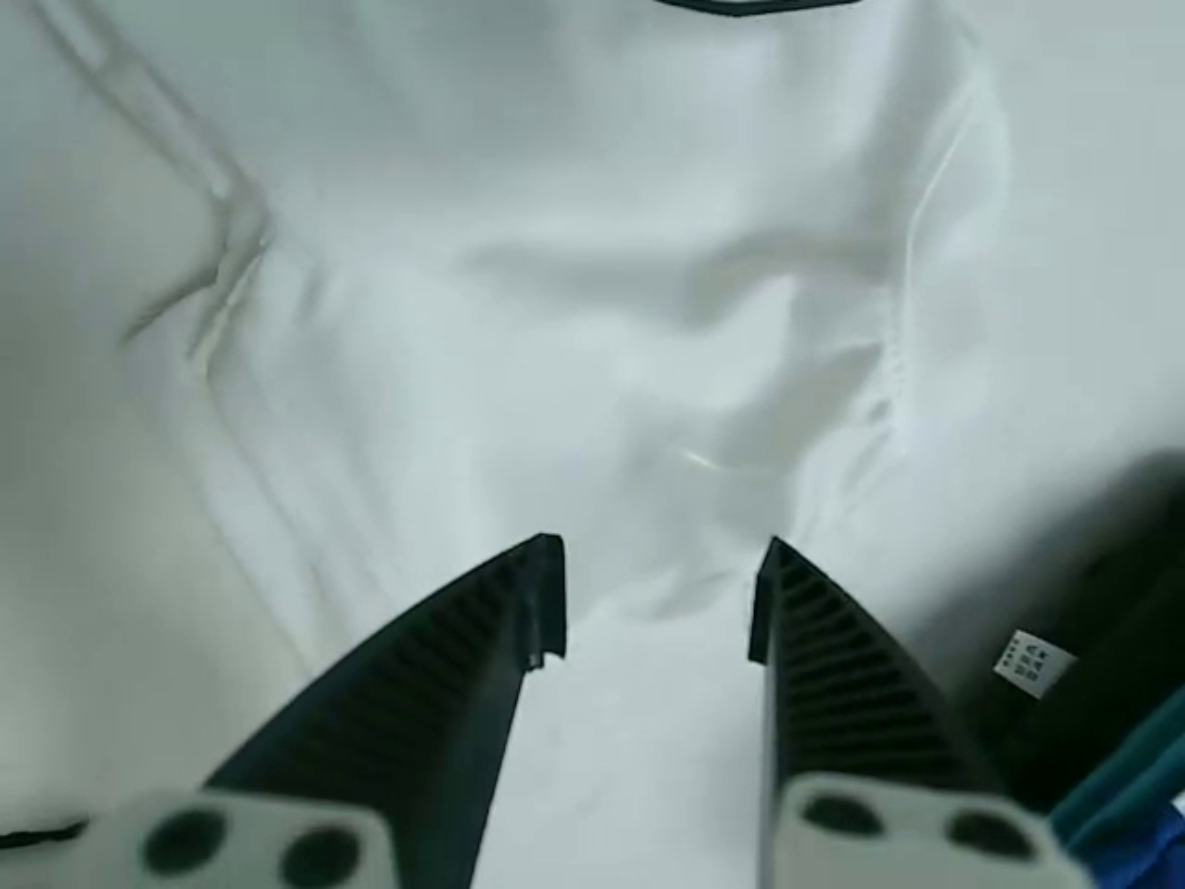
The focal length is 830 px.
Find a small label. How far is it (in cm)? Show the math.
Position in the image: (1034, 658)
Edge pixels: (1020, 688), (1047, 643)
Apparent size = √((1047 - 1020)² + (688 - 643)²) = 52 px
True size ≈ 1.4 cm
Distance from the camera = focal length × true size / apparent size = 830 × 1.4 / 52 = 22.3 cm
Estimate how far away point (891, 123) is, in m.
0.200
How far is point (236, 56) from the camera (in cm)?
17.4
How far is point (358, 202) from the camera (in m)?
0.184
